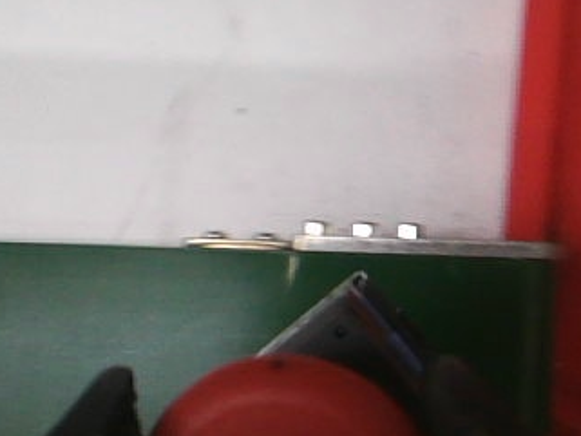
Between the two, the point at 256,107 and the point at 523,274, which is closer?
the point at 523,274

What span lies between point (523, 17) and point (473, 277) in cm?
10.4

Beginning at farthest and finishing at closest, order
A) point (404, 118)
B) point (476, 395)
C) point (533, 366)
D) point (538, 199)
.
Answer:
point (404, 118) → point (538, 199) → point (533, 366) → point (476, 395)

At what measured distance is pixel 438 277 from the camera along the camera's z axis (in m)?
0.26

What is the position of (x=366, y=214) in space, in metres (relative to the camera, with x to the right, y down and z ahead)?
(0.028, -0.001, 0.330)

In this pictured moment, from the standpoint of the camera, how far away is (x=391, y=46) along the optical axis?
336 millimetres

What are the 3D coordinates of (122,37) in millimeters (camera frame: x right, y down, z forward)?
(-64, -69, 338)

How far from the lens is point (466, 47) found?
1.098ft

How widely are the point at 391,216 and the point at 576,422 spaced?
3.68 inches

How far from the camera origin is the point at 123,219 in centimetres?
33.2

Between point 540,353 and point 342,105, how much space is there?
0.402 ft

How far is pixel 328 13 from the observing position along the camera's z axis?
337 millimetres

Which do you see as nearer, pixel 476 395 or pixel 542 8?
pixel 476 395

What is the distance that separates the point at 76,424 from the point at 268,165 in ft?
0.79

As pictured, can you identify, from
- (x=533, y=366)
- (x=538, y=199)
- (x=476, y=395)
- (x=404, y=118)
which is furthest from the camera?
(x=404, y=118)

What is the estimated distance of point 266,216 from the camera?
33.1cm

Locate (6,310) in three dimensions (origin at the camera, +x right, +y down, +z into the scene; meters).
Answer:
(-0.083, 0.027, 0.261)

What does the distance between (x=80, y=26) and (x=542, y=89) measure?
0.17 metres

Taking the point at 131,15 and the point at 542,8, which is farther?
the point at 131,15

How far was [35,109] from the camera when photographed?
13.25 inches

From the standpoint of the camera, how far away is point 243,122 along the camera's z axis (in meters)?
0.34

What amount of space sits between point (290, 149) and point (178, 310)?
96 millimetres

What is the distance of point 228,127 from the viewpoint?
33.5 centimetres
